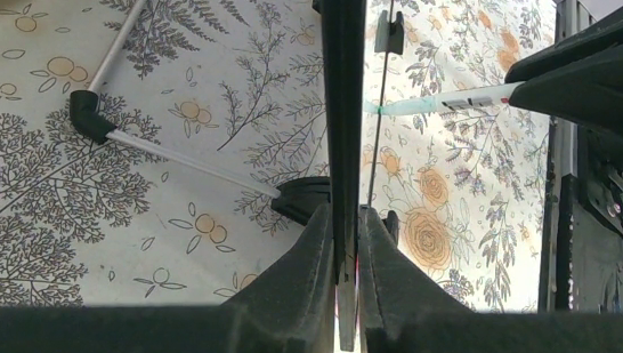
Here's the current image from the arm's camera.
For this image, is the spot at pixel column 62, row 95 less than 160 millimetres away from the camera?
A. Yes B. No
B.
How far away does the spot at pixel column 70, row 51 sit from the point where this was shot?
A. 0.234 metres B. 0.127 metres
A.
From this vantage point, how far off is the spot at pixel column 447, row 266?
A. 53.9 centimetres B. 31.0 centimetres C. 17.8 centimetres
B.
